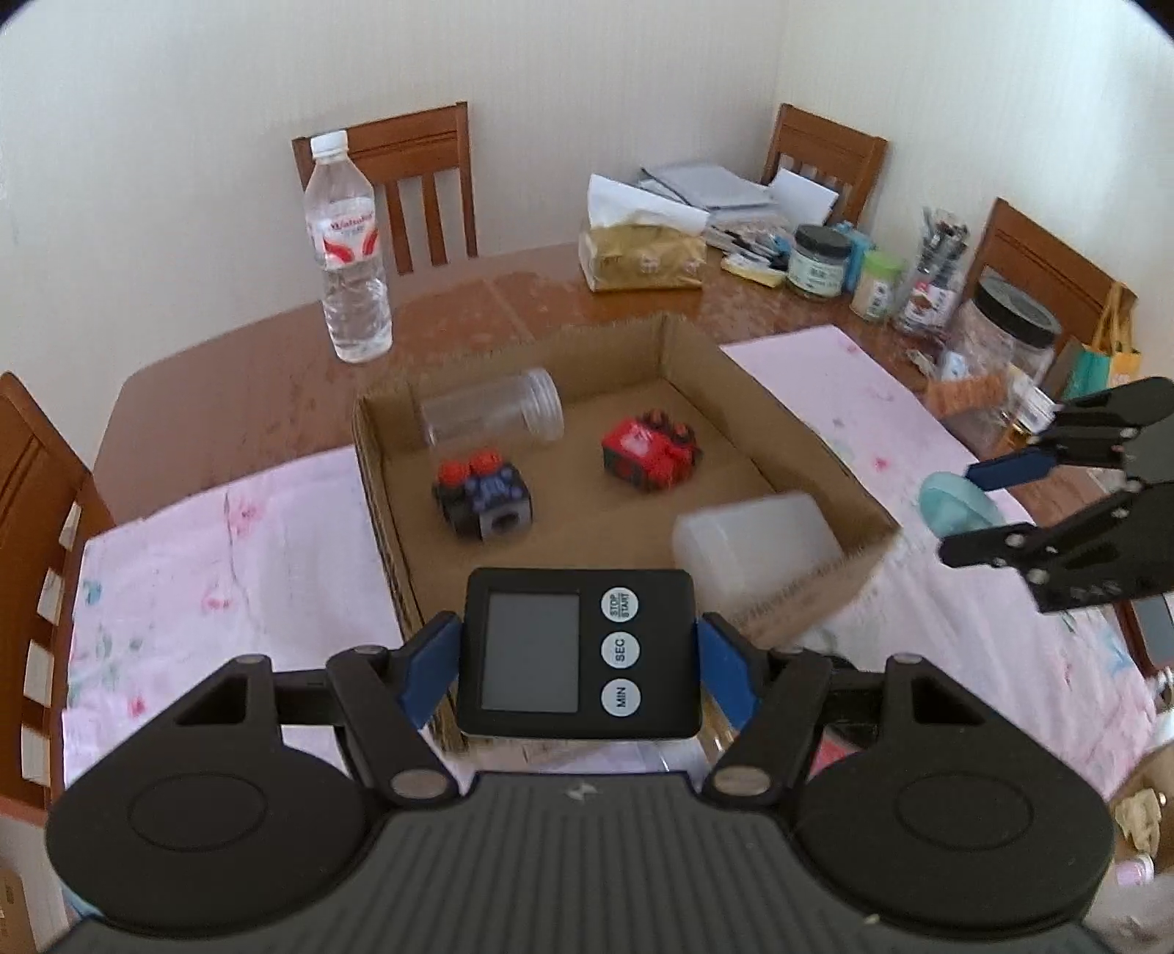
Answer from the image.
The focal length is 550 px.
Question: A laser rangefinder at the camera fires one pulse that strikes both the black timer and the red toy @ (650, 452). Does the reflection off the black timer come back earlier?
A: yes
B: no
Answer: A

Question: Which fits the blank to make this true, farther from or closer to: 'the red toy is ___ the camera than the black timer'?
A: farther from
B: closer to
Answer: A

